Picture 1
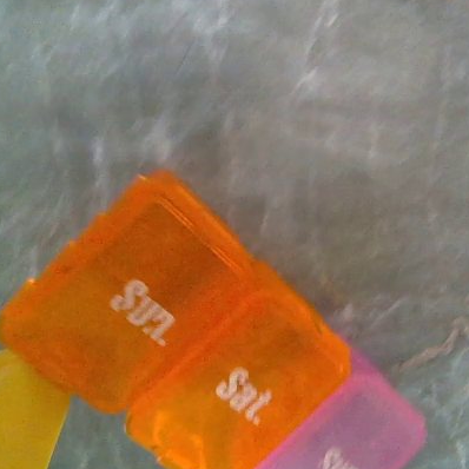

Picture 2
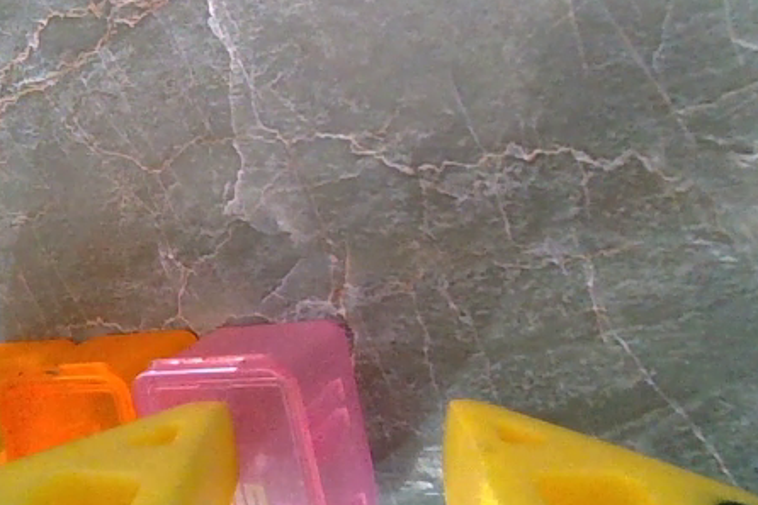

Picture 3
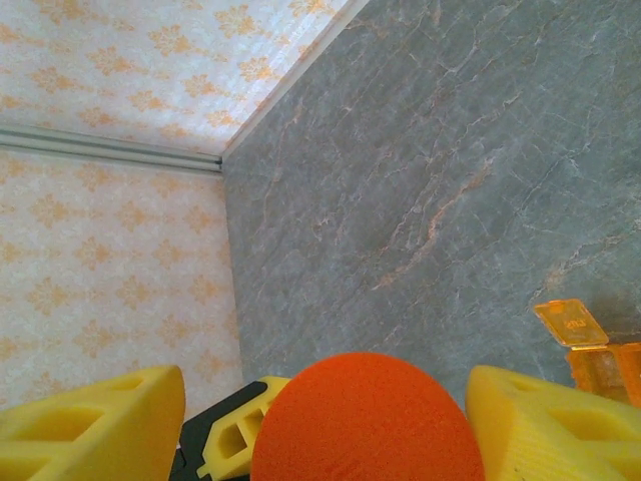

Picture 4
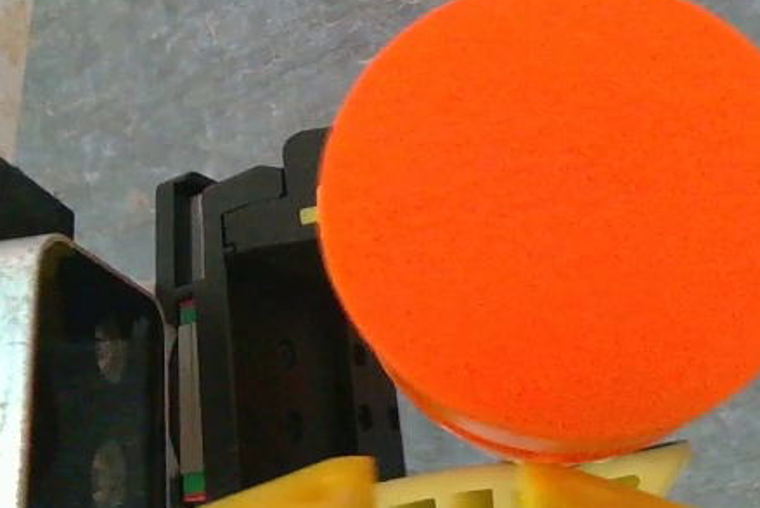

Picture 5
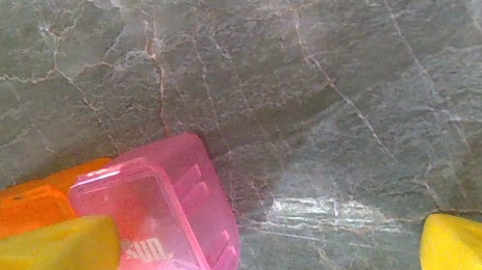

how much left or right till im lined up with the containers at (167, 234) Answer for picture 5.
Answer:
2.3 cm to the left
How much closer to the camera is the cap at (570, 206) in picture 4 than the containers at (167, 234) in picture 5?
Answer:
2.5 cm
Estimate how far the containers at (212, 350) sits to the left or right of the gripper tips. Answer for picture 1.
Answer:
1.7 cm to the left
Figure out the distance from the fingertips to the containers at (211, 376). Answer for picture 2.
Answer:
2.0 cm
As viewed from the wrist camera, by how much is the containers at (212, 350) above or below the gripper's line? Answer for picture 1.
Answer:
0.6 cm up
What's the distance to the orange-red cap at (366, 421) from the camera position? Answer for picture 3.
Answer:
8.8 cm
